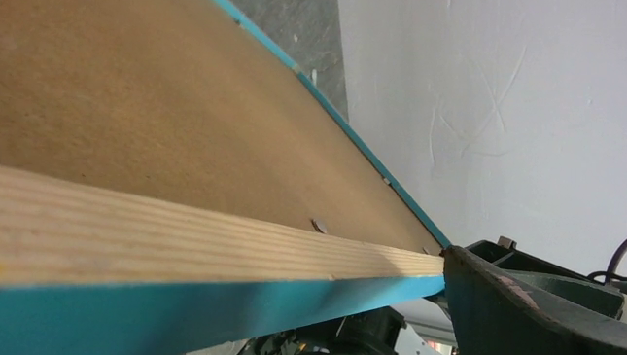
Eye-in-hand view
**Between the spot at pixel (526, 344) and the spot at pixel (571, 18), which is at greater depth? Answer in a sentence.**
The spot at pixel (571, 18) lies farther out.

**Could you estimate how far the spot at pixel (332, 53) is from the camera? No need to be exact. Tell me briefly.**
Close to 67cm.

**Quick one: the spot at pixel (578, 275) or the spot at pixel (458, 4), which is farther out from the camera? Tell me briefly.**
the spot at pixel (458, 4)

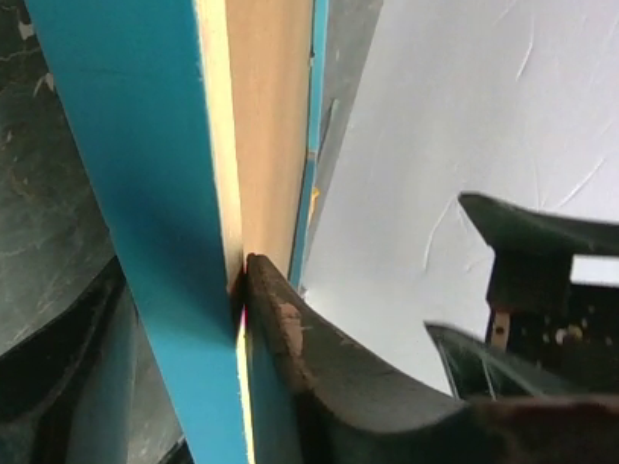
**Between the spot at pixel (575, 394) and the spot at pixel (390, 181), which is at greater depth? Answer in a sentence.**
The spot at pixel (390, 181) lies farther out.

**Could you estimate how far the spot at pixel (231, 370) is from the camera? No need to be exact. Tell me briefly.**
Close to 16cm.

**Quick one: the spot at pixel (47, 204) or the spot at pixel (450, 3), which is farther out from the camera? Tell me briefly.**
the spot at pixel (450, 3)

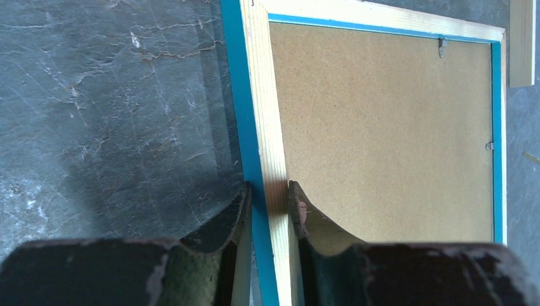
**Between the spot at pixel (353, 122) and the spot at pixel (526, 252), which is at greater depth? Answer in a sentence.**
The spot at pixel (526, 252) lies farther out.

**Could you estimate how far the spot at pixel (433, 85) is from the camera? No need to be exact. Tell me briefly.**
Close to 24cm.

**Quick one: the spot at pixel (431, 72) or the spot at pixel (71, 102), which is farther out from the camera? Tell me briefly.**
the spot at pixel (431, 72)

